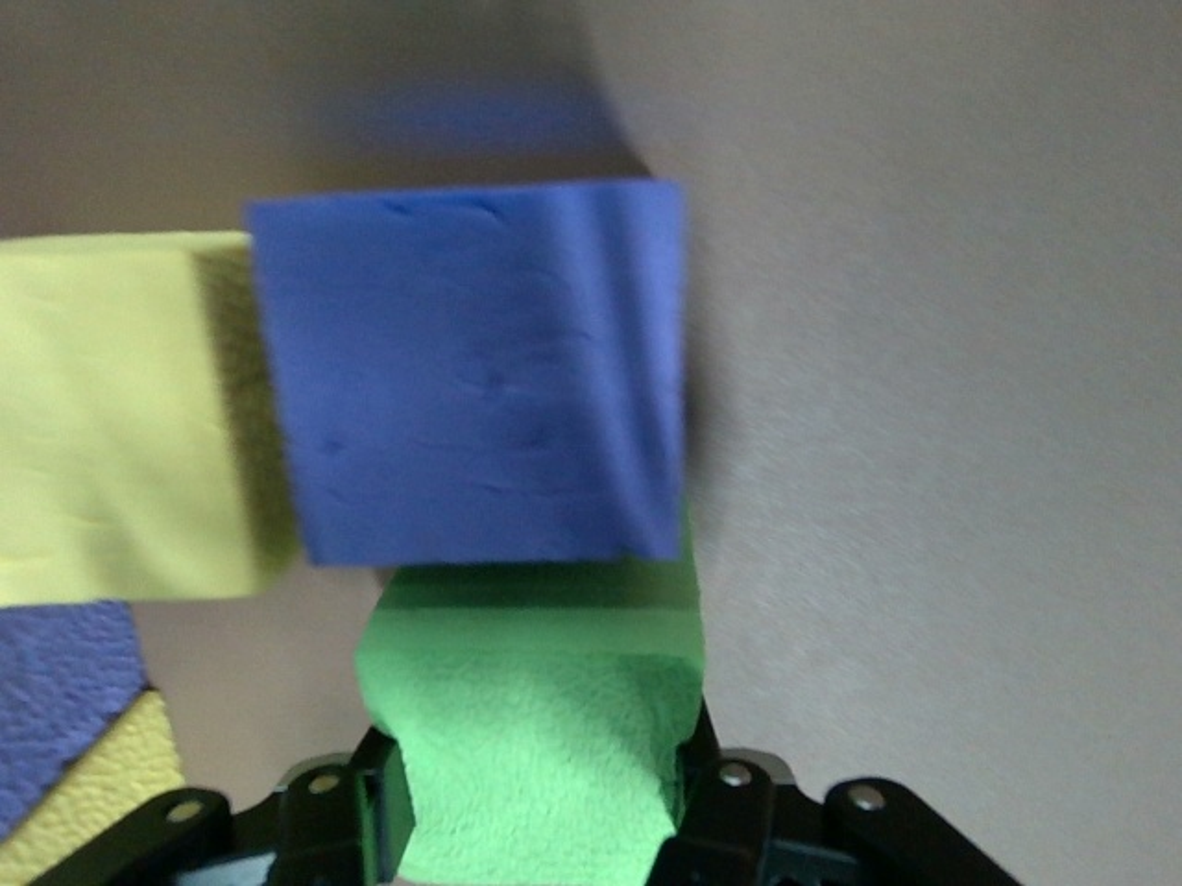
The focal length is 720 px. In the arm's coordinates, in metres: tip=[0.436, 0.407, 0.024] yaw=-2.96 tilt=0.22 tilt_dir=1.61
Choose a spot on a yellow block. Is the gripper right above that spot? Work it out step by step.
Yellow block: at (111, 425)
Spot straight below the gripper: (548, 705)
Offset right in the image ≈ -0.064 m
Offset up in the image ≈ 0.078 m
Image right, in the arm's axes = (cos(yaw), sin(yaw)) = (cos(-2.96), sin(-2.96)) = (-0.984, -0.181)
Image up, in the arm's axes = (-sin(yaw), cos(yaw)) = (0.181, -0.984)
Move = offset right * image right + offset up * image up = -0.064 * (-0.984, -0.181) + 0.078 * (0.181, -0.984) = (0.077, -0.065) m
Target = tip + move = (0.436, 0.407) + (0.077, -0.065) = (0.513, 0.342) m
Length of the move = sqrt(0.077^2 + (-0.065)^2) = 0.101 m
Lined up (within 0.02 m)? 0.101 >= 0.02, so no
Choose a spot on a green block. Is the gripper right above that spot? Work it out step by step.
Green block: at (536, 730)
Spot straight below the gripper: (548, 705)
Offset right in the image ≈ 0.001 m
Offset up in the image ≈ 0.023 m (measured in the arm's xy plane; from this camera angle, the point appears below the landing spot)
Image right, in the arm's axes = (cos(yaw), sin(yaw)) = (cos(-2.96), sin(-2.96)) = (-0.984, -0.181)
Image up, in the arm's axes = (-sin(yaw), cos(yaw)) = (0.181, -0.984)
Move = offset right * image right + offset up * image up = 0.001 * (-0.984, -0.181) + 0.023 * (0.181, -0.984) = (0.003, -0.023) m
Target = tip + move = (0.436, 0.407) + (0.003, -0.023) = (0.439, 0.384) m
Length of the move = sqrt(0.003^2 + (-0.023)^2) = 0.023 m
Lined up (within 0.02 m)? 0.023 >= 0.02, so no
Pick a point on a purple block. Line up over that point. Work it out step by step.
Purple block: at (471, 381)
Spot straight below the gripper: (548, 705)
Offset right in the image ≈ -0.007 m
Offset up in the image ≈ 0.085 m
Image right, in the arm's axes = (cos(yaw), sin(yaw)) = (cos(-2.96), sin(-2.96)) = (-0.984, -0.181)
Image up, in the arm's axes = (-sin(yaw), cos(yaw)) = (0.181, -0.984)
Move = offset right * image right + offset up * image up = -0.007 * (-0.984, -0.181) + 0.085 * (0.181, -0.984) = (0.022, -0.082) m
Target = tip + move = (0.436, 0.407) + (0.022, -0.082) = (0.458, 0.325) m
Length of the move = sqrt(0.022^2 + (-0.082)^2) = 0.085 m
Lined up already (within 0.02 m)? 0.085 >= 0.02, so no
